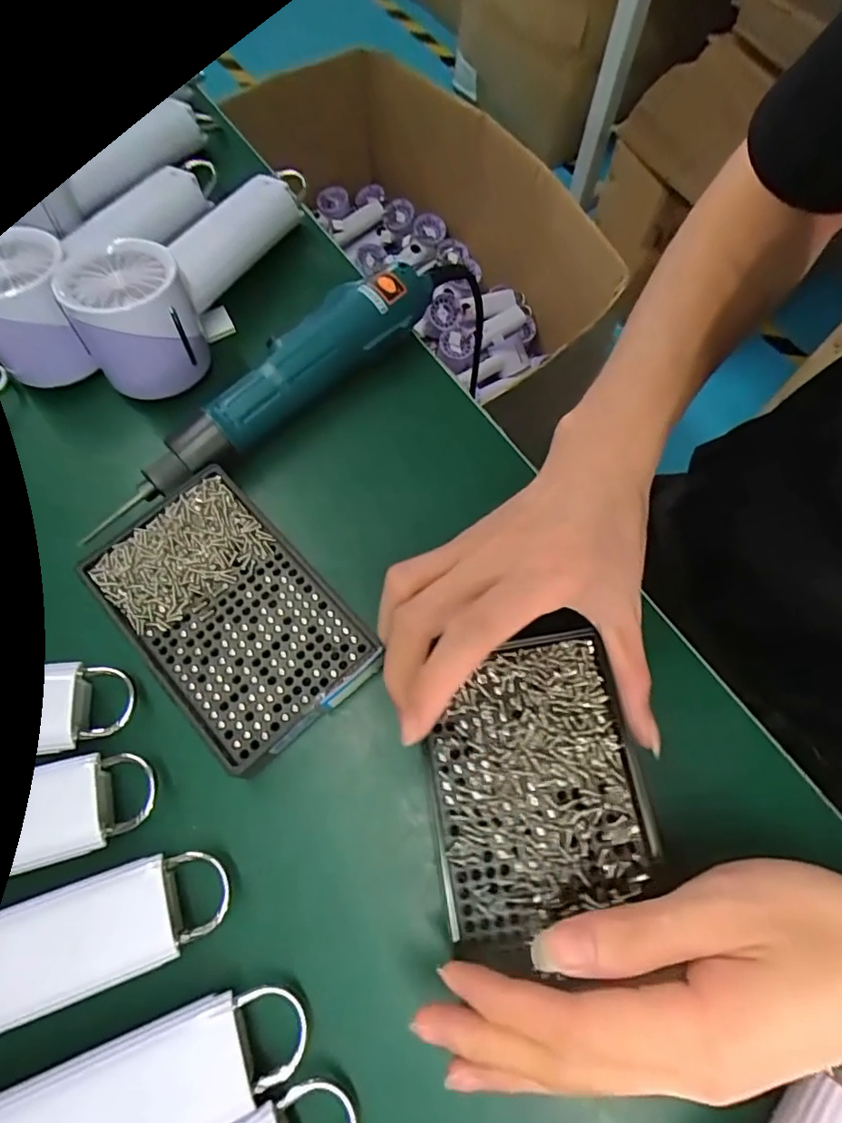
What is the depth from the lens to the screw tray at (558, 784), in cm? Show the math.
Edges: (522, 636), (572, 990)
Physical span across the line of sight ≈ 15.3 cm
Apparent span = √((572 − 522)² + (990 − 636)²) = 358 px
Focal length ≈ 550 px
Distance from the camera = focal length × physical span ÷ apparent span = 550 × 15.3 ÷ 358 = 23.5 cm
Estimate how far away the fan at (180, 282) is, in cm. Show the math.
Edges: (53, 293), (305, 184)
Physical span across the line of sight ≈ 16.3 cm
Apparent span = √((305 − 53)² + (293 − 184)²) = 275 px
Distance from the camera = focal length × physical span ÷ apparent span = 550 × 16.3 ÷ 275 = 32.6 cm
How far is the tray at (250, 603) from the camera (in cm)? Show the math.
Edges: (150, 512), (310, 725)
Physical span across the line of sight ≈ 13.8 cm
Apparent span = √((310 − 150)² + (725 − 512)²) = 266 px
Distance from the camera = focal length × physical span ÷ apparent span = 550 × 13.8 ÷ 266 = 28.5 cm
